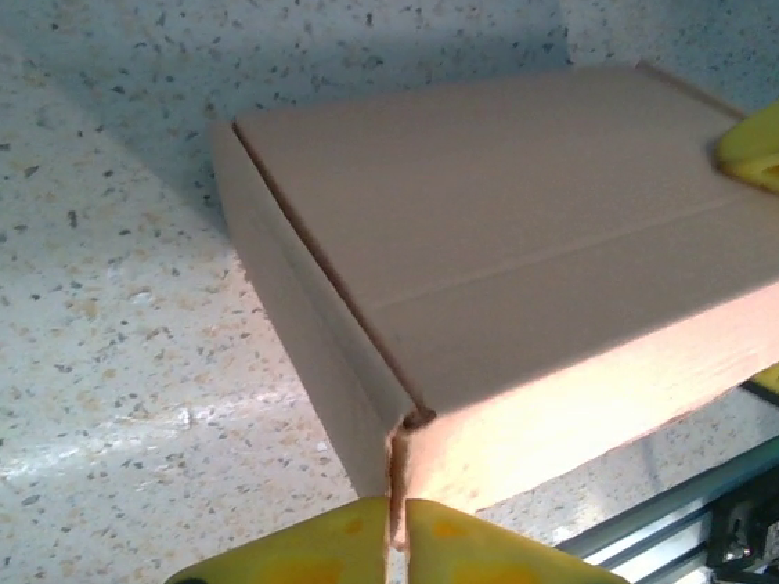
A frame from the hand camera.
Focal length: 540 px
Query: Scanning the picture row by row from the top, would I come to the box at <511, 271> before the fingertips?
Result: yes
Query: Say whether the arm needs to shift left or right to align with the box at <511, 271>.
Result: right
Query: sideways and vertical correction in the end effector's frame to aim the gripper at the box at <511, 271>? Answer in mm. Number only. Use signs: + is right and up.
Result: (21, 36)
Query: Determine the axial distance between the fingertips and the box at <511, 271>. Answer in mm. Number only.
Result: 30
